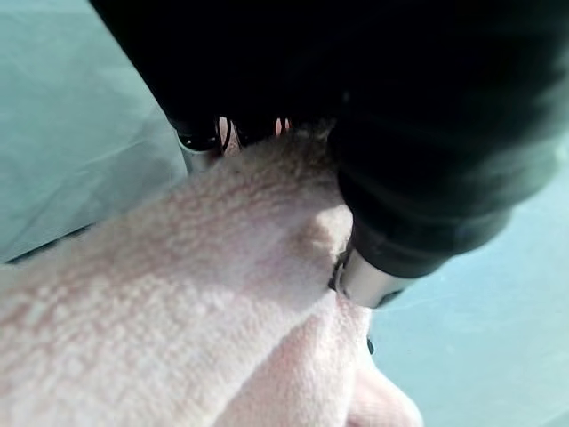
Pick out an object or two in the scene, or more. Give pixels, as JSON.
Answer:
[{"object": "cloth", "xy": [223, 294]}]

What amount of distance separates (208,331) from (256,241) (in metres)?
0.036

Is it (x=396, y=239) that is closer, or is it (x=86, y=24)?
(x=396, y=239)

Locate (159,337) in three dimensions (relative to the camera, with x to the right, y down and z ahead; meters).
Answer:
(-0.042, 0.034, 0.089)

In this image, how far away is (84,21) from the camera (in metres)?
0.194

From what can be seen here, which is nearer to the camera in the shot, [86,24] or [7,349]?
[7,349]

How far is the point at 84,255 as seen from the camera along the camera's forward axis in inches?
3.41

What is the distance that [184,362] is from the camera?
94 millimetres

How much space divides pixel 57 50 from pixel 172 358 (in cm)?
22.9

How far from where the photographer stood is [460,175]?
0.066 metres

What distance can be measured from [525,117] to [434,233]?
0.037m

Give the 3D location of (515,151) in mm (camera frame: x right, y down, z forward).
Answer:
(49, -17, 60)

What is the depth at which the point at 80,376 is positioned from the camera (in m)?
0.076

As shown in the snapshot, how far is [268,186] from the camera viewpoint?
101 millimetres

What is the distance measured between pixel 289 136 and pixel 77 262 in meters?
0.081

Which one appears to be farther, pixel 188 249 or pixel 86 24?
pixel 86 24

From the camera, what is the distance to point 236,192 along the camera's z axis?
0.321 feet

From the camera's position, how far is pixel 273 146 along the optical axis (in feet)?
0.336
